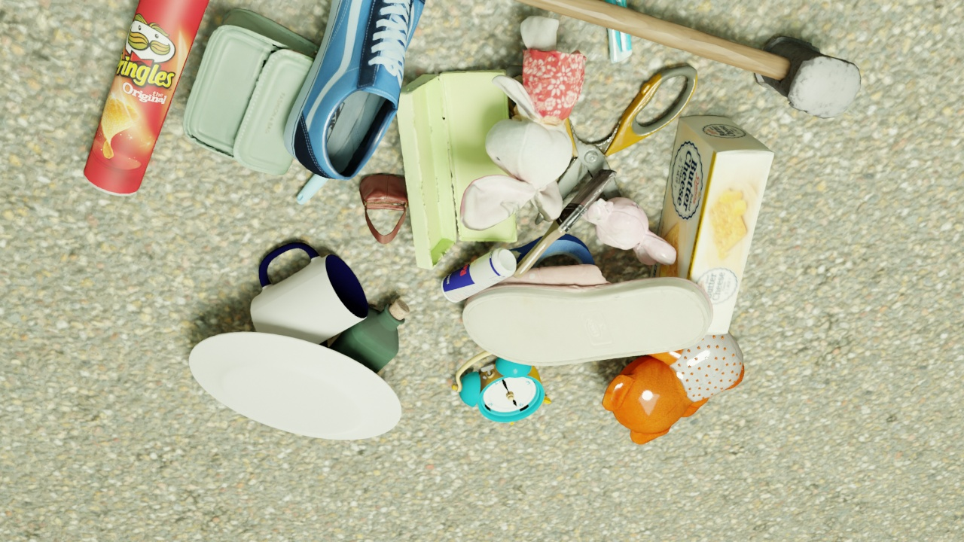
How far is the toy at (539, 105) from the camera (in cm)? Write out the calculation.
Opposite edges: (542, 16), (485, 229)
True size ~ 20.3 cm
Size in the image = sqrt((542 - 485)**2 + (229 - 16)**2) = 220 px
Focal length ~ 690 px
Depth = focal length * true size / size in the image = 690 * 20.3 / 220 = 63.7 cm
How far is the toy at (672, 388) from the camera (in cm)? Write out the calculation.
Opposite edges: (616, 419), (734, 339)
True size ~ 17.4 cm
Size in the image = sqrt((734 - 616)**2 + (419 - 339)**2) = 143 px
Depth = focal length * true size / size in the image = 690 * 17.4 / 143 = 84.0 cm
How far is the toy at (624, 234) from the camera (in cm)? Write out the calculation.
Opposite edges: (599, 198), (653, 264)
True size ~ 9.1 cm
Size in the image = sqrt((653 - 599)**2 + (264 - 198)**2) = 85 px
Depth = focal length * true size / size in the image = 690 * 9.1 / 85 = 73.9 cm
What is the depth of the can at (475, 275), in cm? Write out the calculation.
Opposite edges: (443, 294), (515, 256)
True size ~ 8.7 cm
Size in the image = sqrt((515 - 443)**2 + (294 - 256)**2) = 81 px
Depth = focal length * true size / size in the image = 690 * 8.7 / 81 = 74.1 cm
